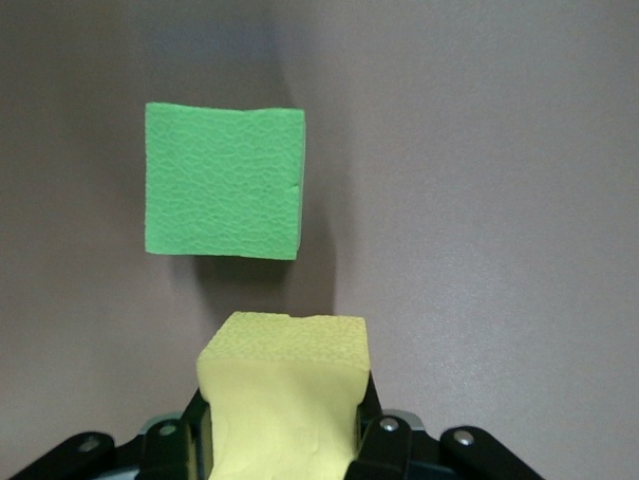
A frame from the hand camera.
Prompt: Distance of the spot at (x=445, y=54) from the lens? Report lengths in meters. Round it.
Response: I'd say 0.20 m.

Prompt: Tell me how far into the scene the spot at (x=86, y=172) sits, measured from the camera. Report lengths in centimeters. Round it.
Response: About 22 cm.

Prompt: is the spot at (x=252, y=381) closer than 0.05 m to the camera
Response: no

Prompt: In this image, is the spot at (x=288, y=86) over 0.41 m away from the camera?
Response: no

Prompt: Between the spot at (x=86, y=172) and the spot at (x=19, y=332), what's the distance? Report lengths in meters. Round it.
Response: About 0.11 m, straight-line.

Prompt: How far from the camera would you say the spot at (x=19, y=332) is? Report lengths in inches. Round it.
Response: Depth: 9 in.

